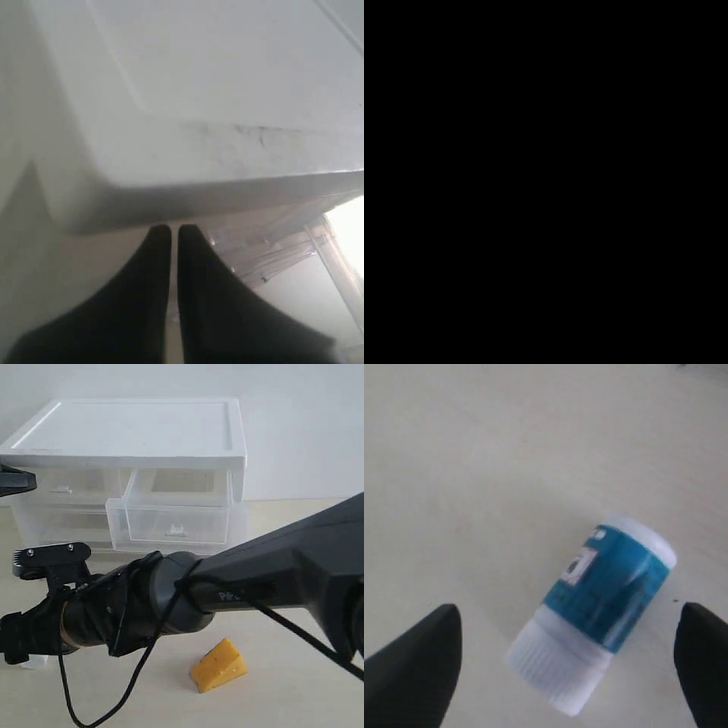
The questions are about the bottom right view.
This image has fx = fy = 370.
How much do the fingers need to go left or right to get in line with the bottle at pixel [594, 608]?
9mm to the right
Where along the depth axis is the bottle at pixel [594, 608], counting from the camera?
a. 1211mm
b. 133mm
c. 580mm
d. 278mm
b
